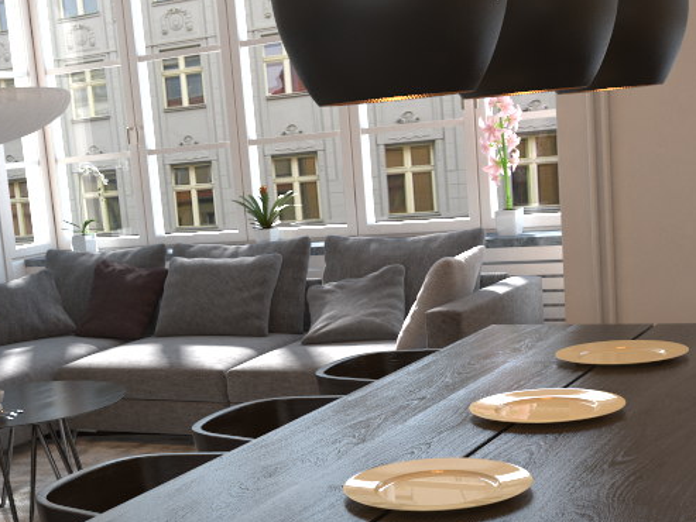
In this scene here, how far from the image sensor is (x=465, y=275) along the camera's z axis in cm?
527

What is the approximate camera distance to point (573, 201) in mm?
5248

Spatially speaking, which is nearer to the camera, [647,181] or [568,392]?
[568,392]

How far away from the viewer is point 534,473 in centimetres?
244

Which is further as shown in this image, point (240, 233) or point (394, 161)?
point (394, 161)

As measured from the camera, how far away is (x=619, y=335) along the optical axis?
3919 millimetres

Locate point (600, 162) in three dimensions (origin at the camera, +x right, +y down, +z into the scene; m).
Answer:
(1.00, -0.38, 5.18)

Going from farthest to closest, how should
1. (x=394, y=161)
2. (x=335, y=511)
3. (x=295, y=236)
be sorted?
(x=394, y=161), (x=295, y=236), (x=335, y=511)

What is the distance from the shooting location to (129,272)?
6555mm

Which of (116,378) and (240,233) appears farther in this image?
(240,233)

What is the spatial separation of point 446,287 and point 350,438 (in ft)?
7.78

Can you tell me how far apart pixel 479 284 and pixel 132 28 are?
8.93 feet

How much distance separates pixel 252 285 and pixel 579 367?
9.51 ft

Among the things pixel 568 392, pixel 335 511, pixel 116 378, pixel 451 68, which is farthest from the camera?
pixel 116 378

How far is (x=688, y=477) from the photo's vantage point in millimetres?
2346

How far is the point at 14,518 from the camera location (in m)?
4.45

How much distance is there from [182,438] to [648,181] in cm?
241

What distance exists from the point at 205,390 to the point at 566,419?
2886mm

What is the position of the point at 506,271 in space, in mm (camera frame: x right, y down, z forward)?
(749, 56, 6079)

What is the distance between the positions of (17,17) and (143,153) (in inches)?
779

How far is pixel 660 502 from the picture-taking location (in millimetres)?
2202

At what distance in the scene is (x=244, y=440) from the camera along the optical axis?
9.64 ft

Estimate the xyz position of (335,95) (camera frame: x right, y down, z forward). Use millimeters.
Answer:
(-24, -278, 2156)
